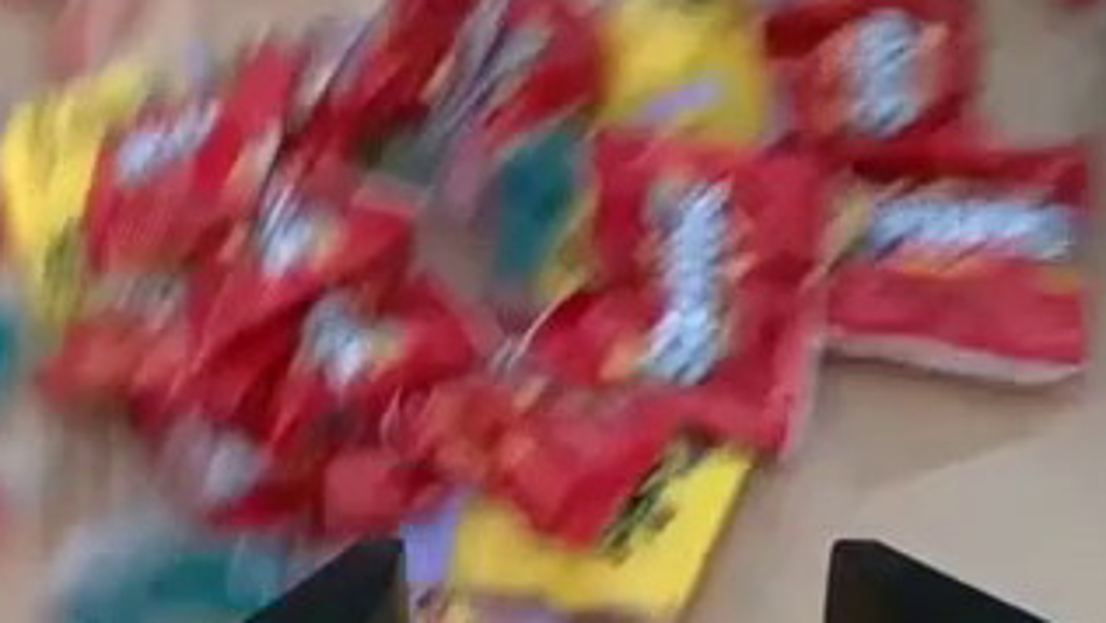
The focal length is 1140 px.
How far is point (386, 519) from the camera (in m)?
0.283
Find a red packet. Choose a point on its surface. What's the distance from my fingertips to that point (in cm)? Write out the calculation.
Where the fingertips would meet: at (629, 576), depth ≈ 10.9 cm
Red packet: at (957, 278), depth ≈ 29.2 cm
Ahead = object depth - fingertip depth = 29.2 - 10.9 = 18.3 cm
Right of the fingertips ≈ 10.2 cm
Down from the fingertips ≈ -4.5 cm
Total distance = √(ahead² + right² + down²) = √(18.3² + 10.2² + (-4.5)²) = 21.4 cm
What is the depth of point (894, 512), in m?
0.277
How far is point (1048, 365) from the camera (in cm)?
27.9
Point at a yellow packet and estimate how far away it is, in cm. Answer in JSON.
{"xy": [631, 579], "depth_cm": 26.0}
